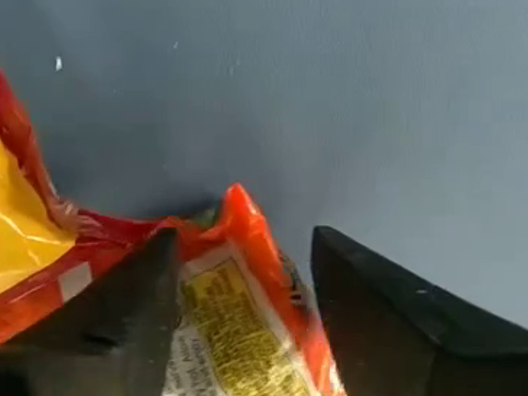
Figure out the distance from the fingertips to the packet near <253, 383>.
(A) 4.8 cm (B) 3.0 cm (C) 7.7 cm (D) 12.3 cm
(B) 3.0 cm
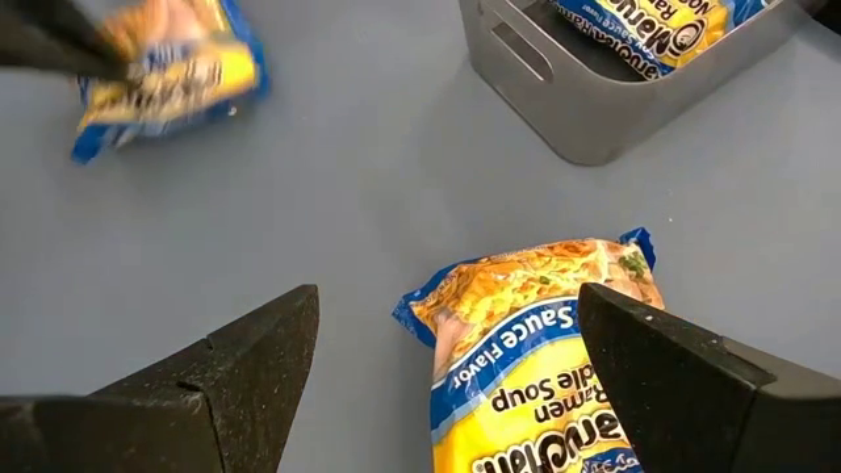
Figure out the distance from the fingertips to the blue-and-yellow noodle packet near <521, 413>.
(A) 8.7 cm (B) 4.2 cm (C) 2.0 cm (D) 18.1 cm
(A) 8.7 cm
